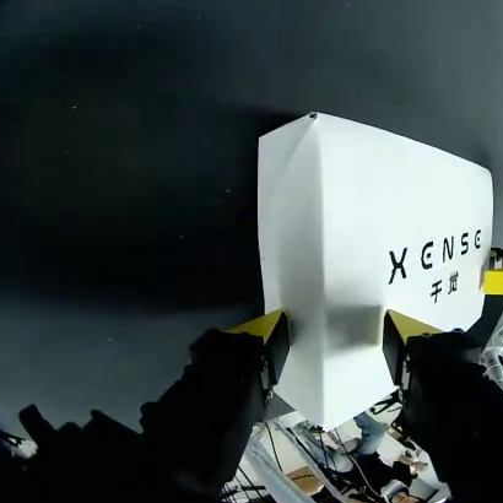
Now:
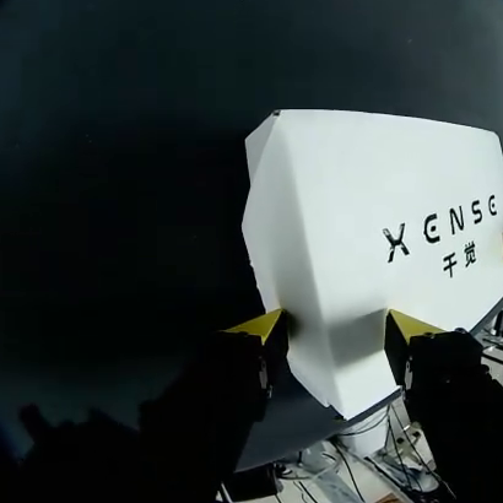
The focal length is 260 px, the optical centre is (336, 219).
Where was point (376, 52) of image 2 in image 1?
[409, 68]
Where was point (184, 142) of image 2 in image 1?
[193, 124]
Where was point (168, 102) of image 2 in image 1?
[185, 72]
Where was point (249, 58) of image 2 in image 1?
[286, 42]
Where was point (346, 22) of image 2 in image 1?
[392, 29]
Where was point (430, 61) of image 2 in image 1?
[454, 90]
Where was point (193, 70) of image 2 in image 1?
[221, 40]
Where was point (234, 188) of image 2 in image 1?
[236, 185]
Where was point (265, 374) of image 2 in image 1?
on the gripper
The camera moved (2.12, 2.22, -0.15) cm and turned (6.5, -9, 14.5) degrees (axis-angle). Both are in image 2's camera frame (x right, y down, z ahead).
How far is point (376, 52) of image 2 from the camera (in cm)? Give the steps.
In image 1: (409, 68)
Lens distortion: too large to triangulate
Estimated depth: about 16.1 cm
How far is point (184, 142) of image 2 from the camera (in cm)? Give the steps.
In image 1: (193, 124)
Lens distortion: too large to triangulate
Estimated depth: about 10.5 cm
